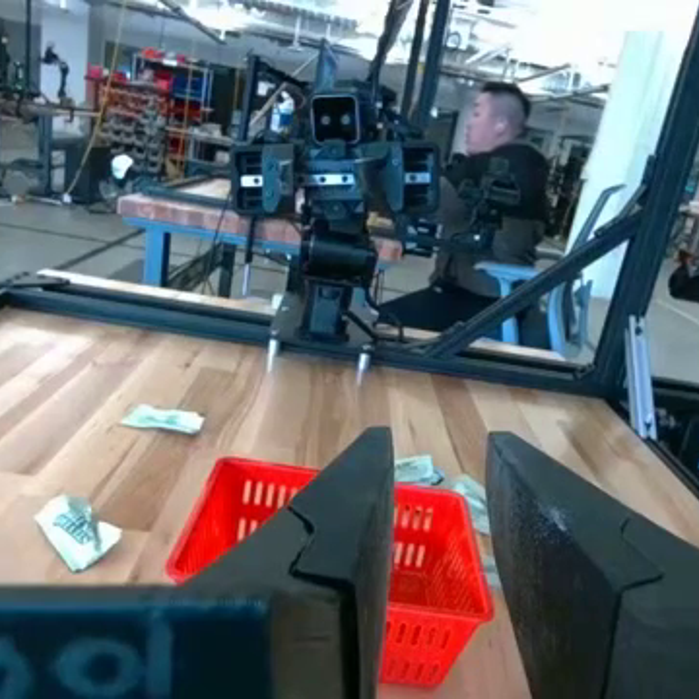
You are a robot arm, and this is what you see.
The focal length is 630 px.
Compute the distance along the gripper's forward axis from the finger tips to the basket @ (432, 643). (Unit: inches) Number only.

5.5

